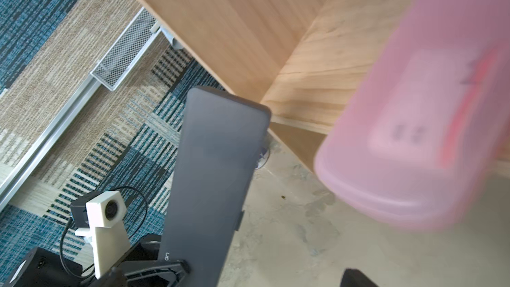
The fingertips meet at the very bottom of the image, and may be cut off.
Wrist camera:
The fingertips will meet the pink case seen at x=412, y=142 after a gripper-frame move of 9.0 centimetres to the right, 4.0 centimetres up and 4.4 centimetres forward.
